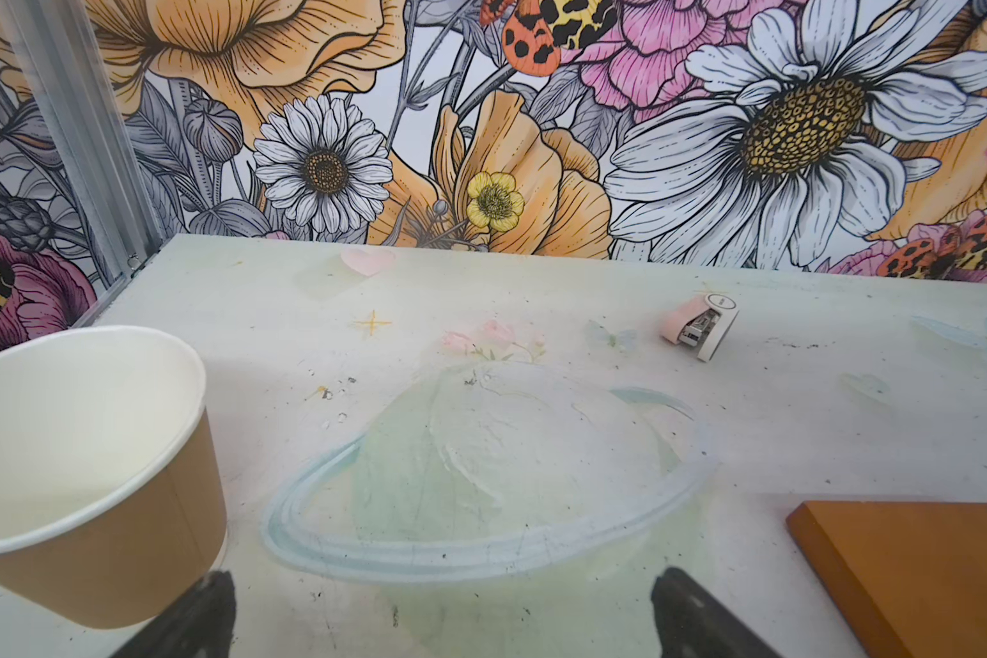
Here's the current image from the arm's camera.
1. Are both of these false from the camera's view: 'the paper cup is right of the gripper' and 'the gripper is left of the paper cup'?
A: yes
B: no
A
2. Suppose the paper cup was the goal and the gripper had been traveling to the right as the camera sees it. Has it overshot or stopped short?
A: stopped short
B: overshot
B
